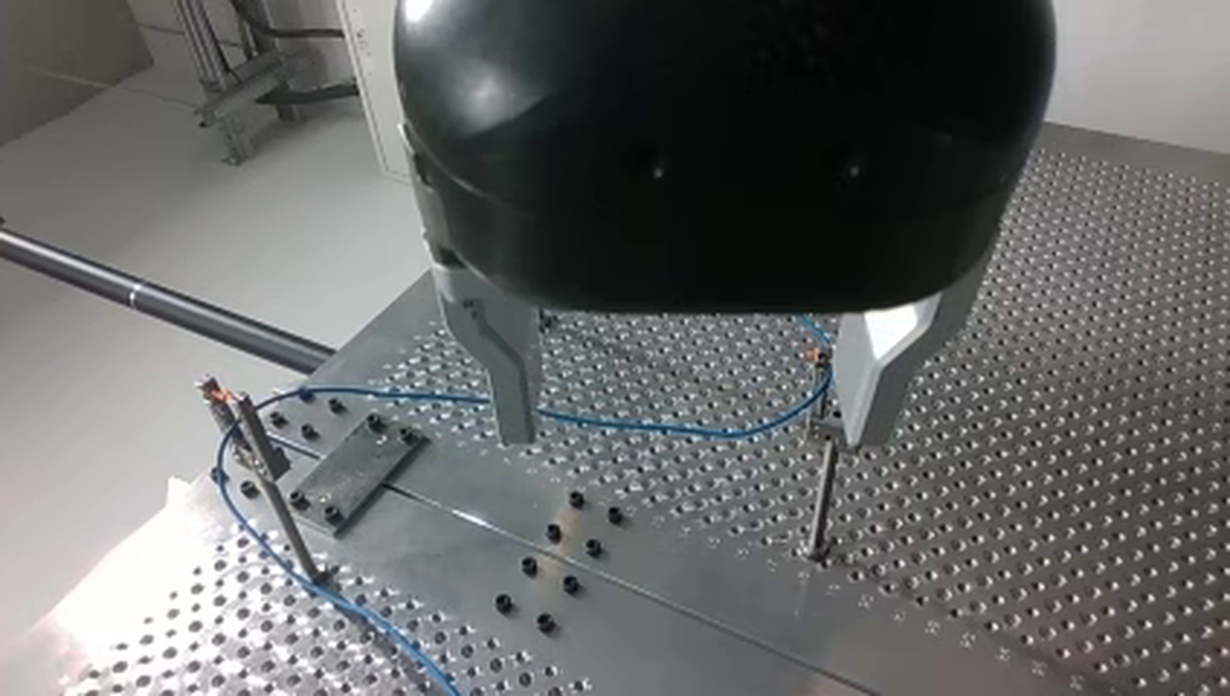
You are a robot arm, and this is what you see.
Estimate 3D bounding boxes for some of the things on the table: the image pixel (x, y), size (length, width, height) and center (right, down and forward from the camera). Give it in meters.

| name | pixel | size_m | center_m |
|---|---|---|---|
| metal post | [819, 543] | [0.018, 0.010, 0.093] | [0.128, 0.095, 0.533] |

